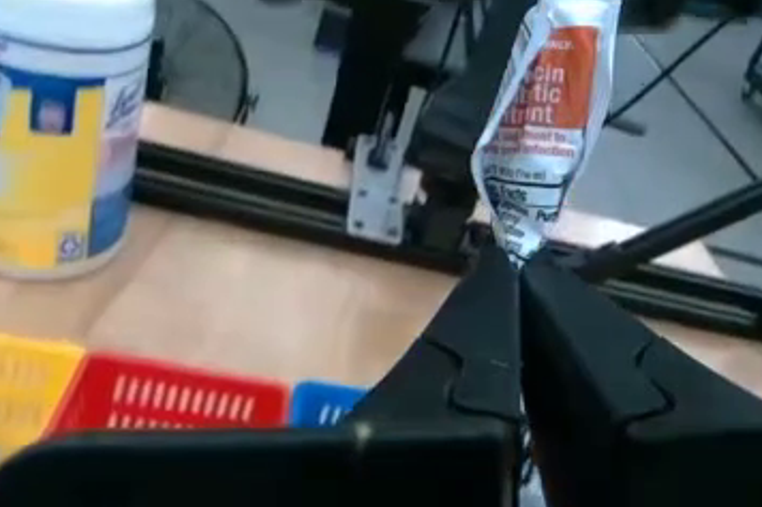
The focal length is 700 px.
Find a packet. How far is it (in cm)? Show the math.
Pixel: (540, 133)
Opposite edges: (497, 96), (597, 133)
Span in the image = sqrt((597 - 497)**2 + (133 - 96)**2) = 107 px
Physical span ~ 1.6 cm
Depth = focal length * physical span / span in the image = 700 * 1.6 / 107 = 10.5 cm
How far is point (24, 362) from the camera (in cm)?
36.6
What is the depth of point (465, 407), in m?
0.06
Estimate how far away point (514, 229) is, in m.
0.10
